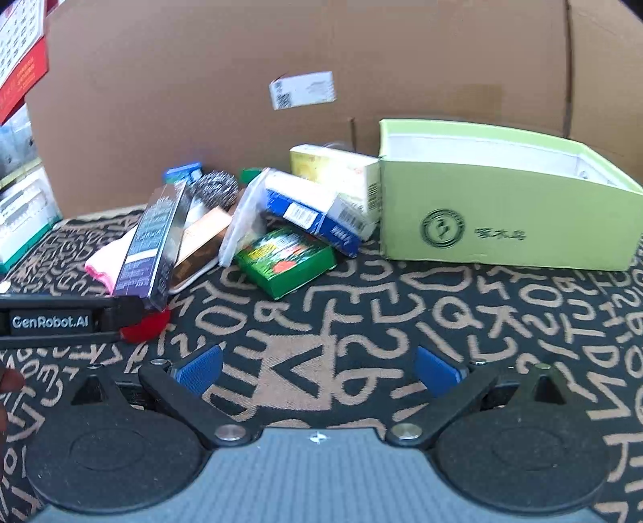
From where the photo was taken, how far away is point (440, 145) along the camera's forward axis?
1.003 ft

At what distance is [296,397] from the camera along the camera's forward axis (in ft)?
0.515

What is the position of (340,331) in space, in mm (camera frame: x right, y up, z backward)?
(16, -37, -193)

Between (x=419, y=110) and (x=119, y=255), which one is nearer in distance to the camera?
(x=119, y=255)

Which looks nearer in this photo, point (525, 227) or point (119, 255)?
point (525, 227)

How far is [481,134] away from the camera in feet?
0.936

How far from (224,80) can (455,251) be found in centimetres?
35.1

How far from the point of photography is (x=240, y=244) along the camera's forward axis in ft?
0.786

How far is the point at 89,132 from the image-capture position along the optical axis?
38.0 centimetres

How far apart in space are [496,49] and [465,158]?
17.0cm

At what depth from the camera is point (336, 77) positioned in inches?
12.41

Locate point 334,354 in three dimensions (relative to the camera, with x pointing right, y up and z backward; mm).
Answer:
(11, -49, -179)

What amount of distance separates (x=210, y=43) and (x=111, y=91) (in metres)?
0.196

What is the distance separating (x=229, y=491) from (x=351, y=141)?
0.395 metres

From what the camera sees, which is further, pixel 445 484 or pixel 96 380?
pixel 96 380

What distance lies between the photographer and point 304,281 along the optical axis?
23.3 cm

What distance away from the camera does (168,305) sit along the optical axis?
0.757 ft

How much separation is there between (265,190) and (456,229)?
17.0cm

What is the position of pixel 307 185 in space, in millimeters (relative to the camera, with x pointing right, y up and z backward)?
(-7, 76, -248)

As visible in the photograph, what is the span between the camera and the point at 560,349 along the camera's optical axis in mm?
148

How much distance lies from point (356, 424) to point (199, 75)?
1.422 ft

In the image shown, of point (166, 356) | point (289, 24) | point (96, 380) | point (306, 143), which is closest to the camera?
point (96, 380)

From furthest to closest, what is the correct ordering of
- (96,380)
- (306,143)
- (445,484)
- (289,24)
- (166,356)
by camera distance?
(306,143), (289,24), (166,356), (96,380), (445,484)
